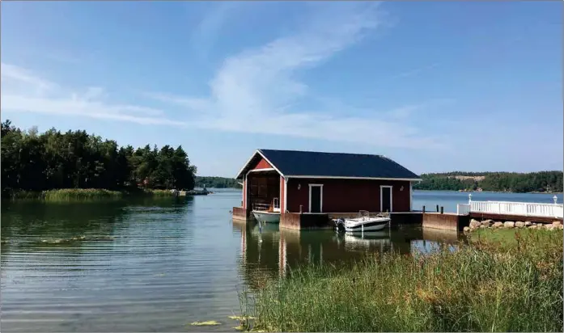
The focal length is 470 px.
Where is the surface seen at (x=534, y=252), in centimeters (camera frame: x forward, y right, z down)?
(930, 499, 170)

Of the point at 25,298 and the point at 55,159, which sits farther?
the point at 55,159

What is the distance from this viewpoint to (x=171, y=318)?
8.66 metres

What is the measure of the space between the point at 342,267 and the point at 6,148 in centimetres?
5785

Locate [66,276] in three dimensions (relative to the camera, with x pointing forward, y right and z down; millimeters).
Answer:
(12609, -5774, 2963)

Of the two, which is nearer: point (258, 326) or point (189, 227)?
point (258, 326)

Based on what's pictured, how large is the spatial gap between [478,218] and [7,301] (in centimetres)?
2375

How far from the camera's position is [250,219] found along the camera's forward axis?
110ft

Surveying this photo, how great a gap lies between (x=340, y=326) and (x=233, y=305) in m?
3.23

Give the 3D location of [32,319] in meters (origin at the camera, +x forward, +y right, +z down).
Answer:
(8.66, -4.59, 2.82)

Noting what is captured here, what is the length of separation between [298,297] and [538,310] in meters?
3.81

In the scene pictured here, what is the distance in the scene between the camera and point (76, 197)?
58281 millimetres

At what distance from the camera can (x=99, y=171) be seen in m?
71.6

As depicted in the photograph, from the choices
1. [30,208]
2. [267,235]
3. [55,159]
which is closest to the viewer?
[267,235]

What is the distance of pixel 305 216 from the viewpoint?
26.7 m

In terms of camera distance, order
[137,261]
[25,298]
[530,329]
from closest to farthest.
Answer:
[530,329], [25,298], [137,261]

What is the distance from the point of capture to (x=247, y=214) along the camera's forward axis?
110ft

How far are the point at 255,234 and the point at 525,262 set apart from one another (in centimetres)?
1785

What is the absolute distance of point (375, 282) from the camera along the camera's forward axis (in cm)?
888

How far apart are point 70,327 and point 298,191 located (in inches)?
825

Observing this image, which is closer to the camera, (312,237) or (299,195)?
(312,237)

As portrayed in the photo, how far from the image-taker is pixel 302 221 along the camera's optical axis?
26.6 meters

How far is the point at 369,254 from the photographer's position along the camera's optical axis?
17.0 meters
